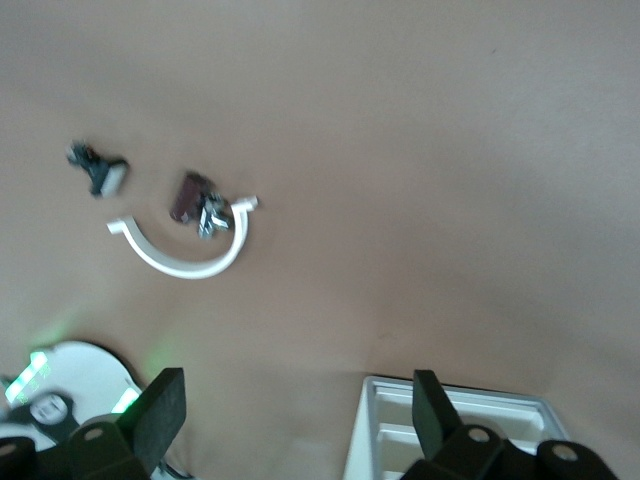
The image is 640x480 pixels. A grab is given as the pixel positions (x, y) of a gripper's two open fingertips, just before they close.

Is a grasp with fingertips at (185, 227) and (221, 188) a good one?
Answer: Yes

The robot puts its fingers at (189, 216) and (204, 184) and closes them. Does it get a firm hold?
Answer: No

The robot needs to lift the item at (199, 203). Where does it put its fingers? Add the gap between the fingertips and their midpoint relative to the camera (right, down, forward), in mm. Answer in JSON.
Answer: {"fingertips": [[188, 227], [220, 189]], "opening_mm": 73, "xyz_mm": [-151, -44, 489]}

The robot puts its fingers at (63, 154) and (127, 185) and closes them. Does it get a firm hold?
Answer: Yes

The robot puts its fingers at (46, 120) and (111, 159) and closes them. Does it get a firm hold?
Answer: No

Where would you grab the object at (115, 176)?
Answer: [[103, 200], [108, 144]]

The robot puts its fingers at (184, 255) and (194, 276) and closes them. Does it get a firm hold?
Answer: Yes

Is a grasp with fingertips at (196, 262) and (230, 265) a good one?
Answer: No

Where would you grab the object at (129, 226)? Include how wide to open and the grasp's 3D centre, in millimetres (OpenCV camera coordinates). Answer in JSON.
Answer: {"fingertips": [[203, 246], [211, 283]], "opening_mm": 59, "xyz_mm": [-157, 29, 528]}

